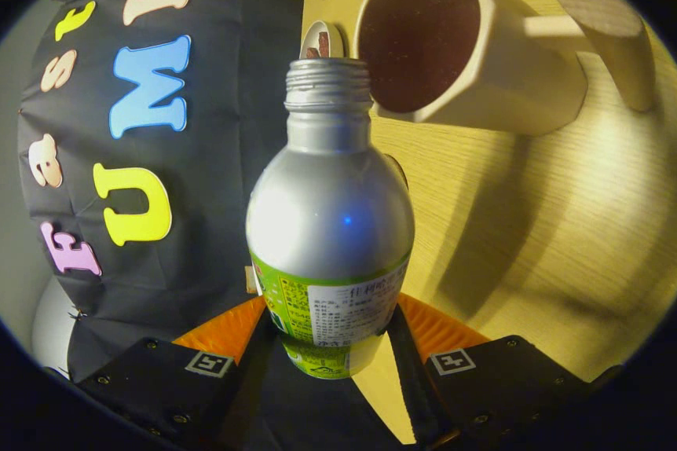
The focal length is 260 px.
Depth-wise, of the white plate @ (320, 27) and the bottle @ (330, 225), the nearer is the bottle.
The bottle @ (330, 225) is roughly 2.2 inches across.
